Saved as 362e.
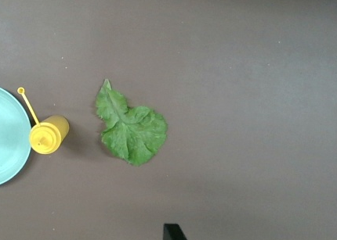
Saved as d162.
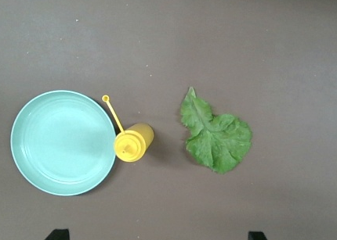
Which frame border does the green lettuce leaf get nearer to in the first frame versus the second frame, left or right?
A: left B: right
A
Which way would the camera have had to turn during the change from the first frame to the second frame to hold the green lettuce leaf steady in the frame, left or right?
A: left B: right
B
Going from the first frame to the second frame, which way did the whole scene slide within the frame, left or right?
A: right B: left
A
